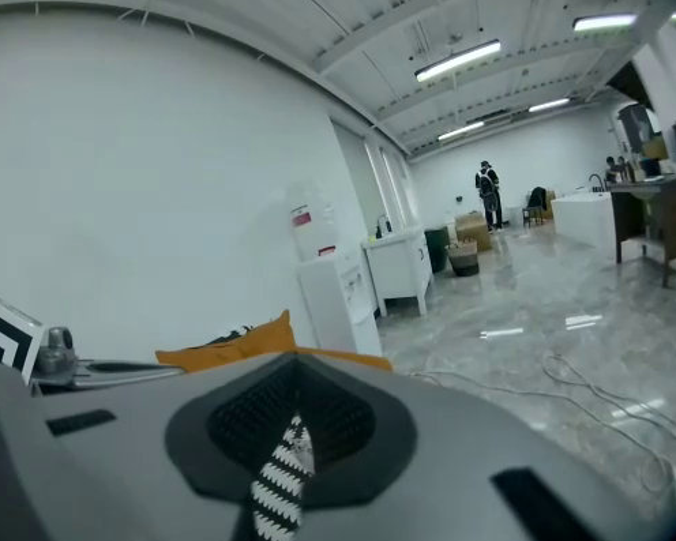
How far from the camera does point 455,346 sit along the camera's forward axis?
131.7cm

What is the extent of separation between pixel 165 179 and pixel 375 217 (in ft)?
8.47

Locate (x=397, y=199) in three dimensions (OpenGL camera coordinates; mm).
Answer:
(1107, 1276, -3623)

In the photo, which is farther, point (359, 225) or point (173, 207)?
point (359, 225)

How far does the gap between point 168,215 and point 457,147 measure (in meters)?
5.78

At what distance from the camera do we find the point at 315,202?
43.62 inches

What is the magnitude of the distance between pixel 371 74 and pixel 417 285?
2683 mm

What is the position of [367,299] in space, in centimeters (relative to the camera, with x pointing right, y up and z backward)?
(18.4, -17.9, -129.4)

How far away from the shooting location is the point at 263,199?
1.12 m

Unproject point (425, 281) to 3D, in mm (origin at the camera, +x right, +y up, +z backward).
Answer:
(931, -121, -2147)

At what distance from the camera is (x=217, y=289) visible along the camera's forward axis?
83.5 cm

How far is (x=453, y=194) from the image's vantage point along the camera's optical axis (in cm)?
456.7

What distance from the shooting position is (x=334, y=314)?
1.16 m

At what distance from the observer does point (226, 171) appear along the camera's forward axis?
92.9 cm

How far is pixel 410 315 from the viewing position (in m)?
1.99

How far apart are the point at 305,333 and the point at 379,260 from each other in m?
1.09

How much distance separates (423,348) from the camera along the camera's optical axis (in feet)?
4.69

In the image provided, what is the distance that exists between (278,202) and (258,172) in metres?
0.23

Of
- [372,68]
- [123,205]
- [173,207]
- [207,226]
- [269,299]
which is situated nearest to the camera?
[123,205]

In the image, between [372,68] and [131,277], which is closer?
[131,277]

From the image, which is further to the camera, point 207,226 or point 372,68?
point 372,68

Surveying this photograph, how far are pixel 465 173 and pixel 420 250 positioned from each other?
12.238 feet

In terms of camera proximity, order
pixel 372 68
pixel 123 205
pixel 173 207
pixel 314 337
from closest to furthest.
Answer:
pixel 123 205, pixel 173 207, pixel 314 337, pixel 372 68
